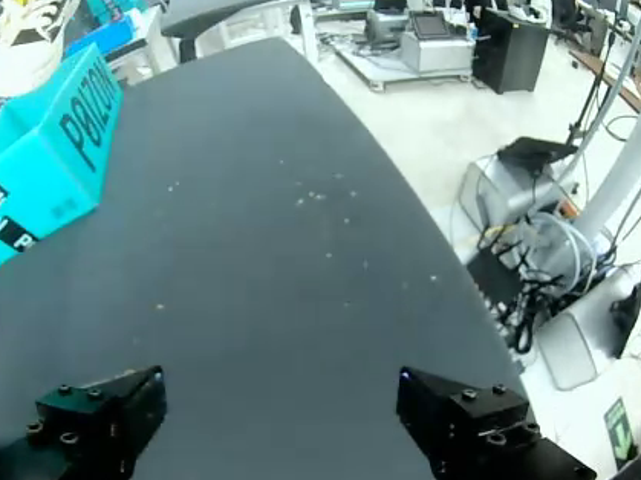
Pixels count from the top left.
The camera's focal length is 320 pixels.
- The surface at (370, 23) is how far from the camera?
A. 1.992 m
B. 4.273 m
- A
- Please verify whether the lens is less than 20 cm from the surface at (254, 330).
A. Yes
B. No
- B
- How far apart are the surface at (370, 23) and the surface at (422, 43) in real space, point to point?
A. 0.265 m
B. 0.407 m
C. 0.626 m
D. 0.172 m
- C
